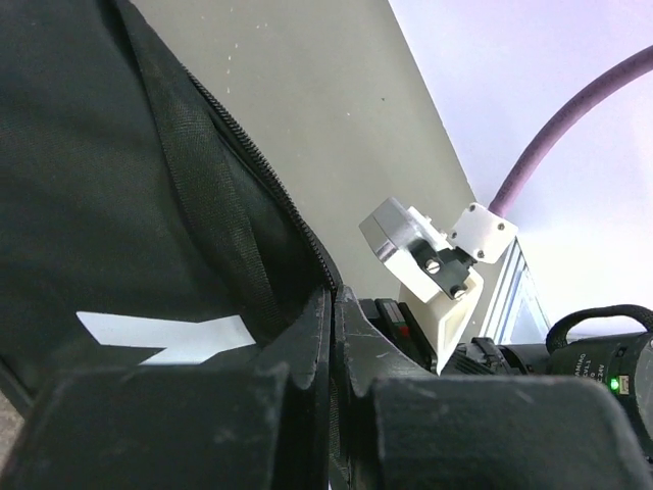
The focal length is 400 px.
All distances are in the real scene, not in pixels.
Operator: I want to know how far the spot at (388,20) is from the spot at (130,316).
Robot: Roughly 17.3 in.
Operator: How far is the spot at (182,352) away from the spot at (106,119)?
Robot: Roughly 4.9 in.
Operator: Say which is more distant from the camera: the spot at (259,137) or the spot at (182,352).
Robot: The spot at (259,137).
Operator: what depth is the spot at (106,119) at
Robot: Roughly 7.3 in.
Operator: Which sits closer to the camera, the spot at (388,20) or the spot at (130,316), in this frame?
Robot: The spot at (130,316).
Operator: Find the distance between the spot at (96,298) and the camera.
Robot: Roughly 7.8 in.
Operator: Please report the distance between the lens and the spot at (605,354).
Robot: Roughly 7.1 in.
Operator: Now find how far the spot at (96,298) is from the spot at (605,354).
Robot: Roughly 9.7 in.
